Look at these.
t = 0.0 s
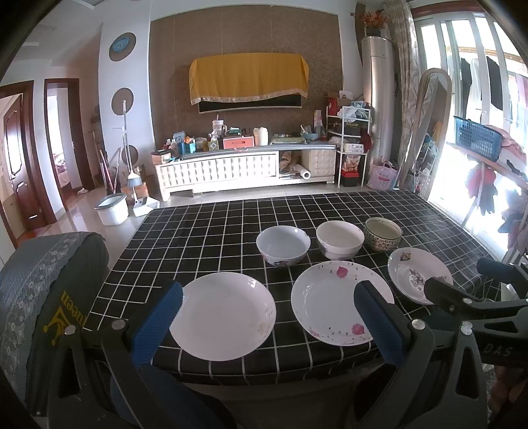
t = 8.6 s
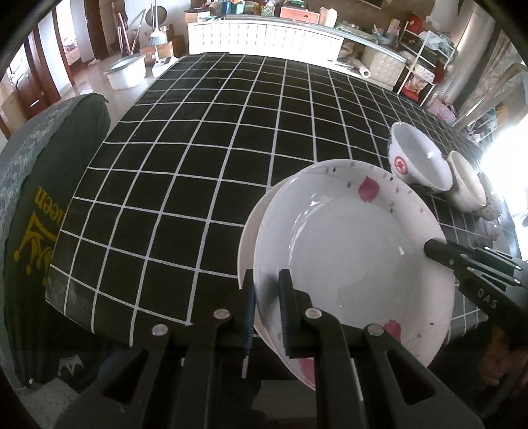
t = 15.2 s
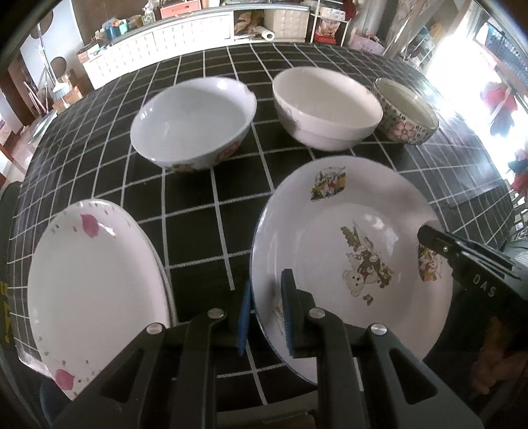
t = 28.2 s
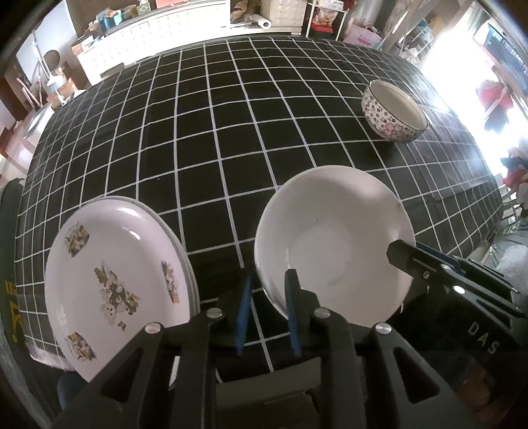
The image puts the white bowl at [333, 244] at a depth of 6 inches.
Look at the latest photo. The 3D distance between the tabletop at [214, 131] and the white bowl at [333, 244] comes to 7 inches.
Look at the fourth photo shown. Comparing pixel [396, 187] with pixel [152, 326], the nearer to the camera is pixel [152, 326].
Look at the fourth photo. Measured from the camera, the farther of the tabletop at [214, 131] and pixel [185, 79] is pixel [185, 79].
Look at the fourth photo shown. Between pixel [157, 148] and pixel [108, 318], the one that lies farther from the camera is pixel [157, 148].
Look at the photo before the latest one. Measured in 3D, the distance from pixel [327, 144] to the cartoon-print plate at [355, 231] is 3 inches.
